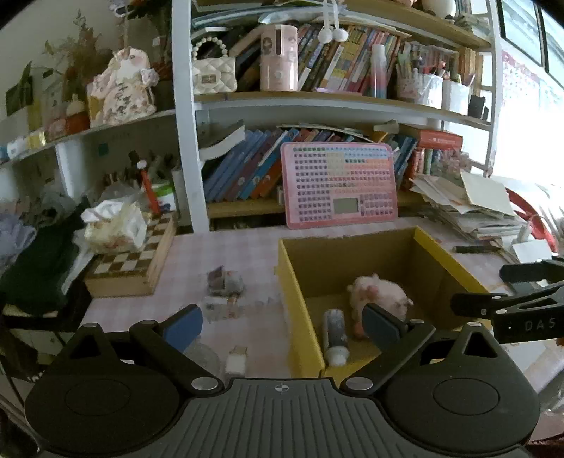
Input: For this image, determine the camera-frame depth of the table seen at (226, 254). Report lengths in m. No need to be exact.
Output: about 0.56 m
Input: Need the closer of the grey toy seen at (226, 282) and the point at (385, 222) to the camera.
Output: the grey toy seen at (226, 282)
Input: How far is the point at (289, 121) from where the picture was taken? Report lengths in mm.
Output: about 775 mm
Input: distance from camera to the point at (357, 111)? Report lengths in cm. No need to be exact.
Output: about 78 cm
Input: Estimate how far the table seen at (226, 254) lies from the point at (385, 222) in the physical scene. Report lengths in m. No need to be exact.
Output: about 0.43 m
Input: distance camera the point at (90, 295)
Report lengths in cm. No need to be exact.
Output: about 41 cm
